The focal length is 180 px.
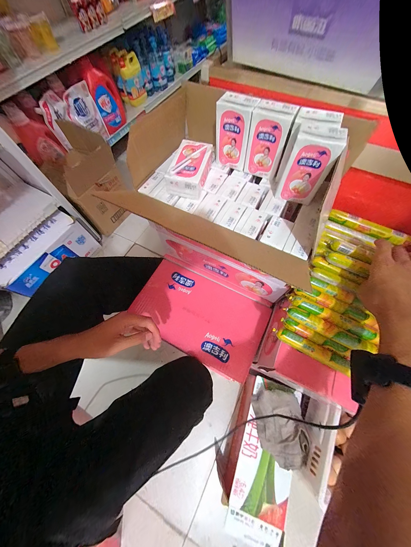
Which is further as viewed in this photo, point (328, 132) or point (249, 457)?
point (249, 457)

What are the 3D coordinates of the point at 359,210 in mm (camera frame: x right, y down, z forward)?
(369, -151, 436)

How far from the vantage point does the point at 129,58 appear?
3.747 ft

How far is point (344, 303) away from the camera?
0.330 m

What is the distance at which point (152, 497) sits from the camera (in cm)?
59.2

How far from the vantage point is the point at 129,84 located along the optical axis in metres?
1.197

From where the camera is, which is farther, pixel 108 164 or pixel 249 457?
pixel 108 164

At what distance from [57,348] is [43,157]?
110.0 centimetres

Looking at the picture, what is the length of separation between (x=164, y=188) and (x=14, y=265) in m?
0.780

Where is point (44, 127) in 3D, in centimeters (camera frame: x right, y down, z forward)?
(-74.5, -67.7, 84.3)

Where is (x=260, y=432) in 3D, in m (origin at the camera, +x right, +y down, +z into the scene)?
(0.166, 0.478, 0.547)

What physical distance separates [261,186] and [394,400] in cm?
36.6

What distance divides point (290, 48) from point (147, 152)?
0.899ft

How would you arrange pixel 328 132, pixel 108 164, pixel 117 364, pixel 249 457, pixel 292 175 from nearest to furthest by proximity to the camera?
pixel 328 132 < pixel 292 175 < pixel 249 457 < pixel 117 364 < pixel 108 164

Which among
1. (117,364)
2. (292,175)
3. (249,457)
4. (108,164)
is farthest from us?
(108,164)

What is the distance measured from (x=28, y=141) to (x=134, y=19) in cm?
87.3

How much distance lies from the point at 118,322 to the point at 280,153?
413mm

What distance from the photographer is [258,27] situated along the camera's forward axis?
0.871ft

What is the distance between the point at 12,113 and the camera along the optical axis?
772mm

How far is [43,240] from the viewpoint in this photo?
2.564 ft

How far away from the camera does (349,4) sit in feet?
0.702

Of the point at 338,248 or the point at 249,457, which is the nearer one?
the point at 338,248

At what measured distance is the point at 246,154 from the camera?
0.360 m
